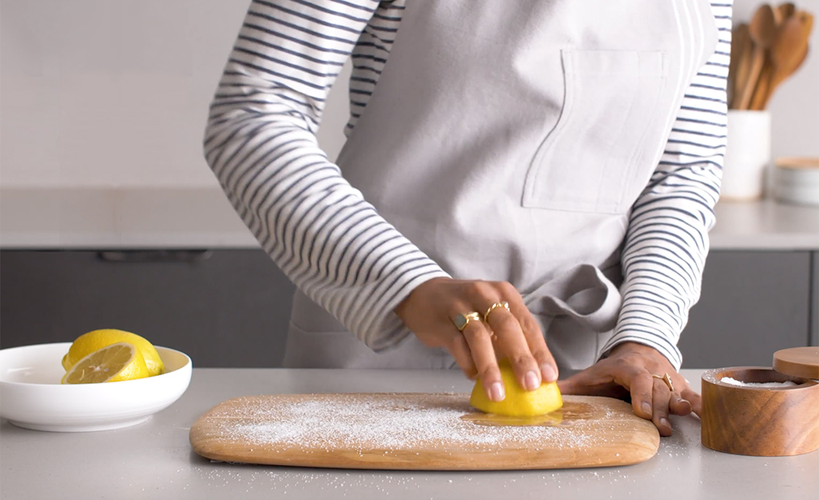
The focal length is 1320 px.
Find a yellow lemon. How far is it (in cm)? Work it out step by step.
Location: (109, 339)
Opposite edges: (71, 344), (158, 353)
Size in pixels = sqrt((158 - 71)**2 + (353 - 344)**2) = 87 px
Physical size ~ 6.4 cm
Depth = focal length * physical size / size in pixels = 1320 * 6.4 / 87 = 97.1 cm
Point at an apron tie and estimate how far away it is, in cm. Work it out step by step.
Location: (578, 298)
Opposite edges: (526, 294), (622, 302)
Size in pixels = sqrt((622 - 526)**2 + (302 - 294)**2) = 96 px
Physical size ~ 8.2 cm
Depth = focal length * physical size / size in pixels = 1320 * 8.2 / 96 = 112.7 cm
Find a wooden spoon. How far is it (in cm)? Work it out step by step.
Location: (760, 46)
Opposite edges: (744, 108), (768, 5)
Size in pixels = sqrt((768 - 744)**2 + (108 - 5)**2) = 106 px
Physical size ~ 17.1 cm
Depth = focal length * physical size / size in pixels = 1320 * 17.1 / 106 = 212.9 cm
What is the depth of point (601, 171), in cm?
116.4
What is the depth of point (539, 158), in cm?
113.5
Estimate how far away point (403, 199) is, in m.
1.15
